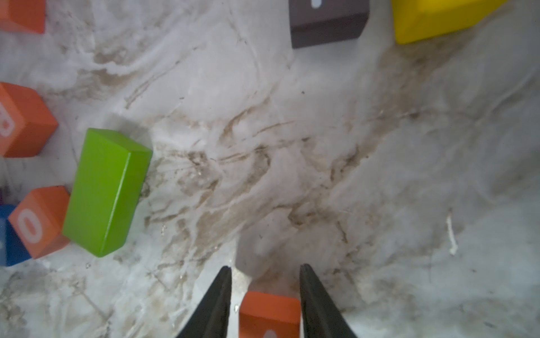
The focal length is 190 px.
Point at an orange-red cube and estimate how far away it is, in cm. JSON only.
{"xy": [269, 313], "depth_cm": 8.1}
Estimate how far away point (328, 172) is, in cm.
9.1
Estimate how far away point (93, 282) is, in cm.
12.5
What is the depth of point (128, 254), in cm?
11.8
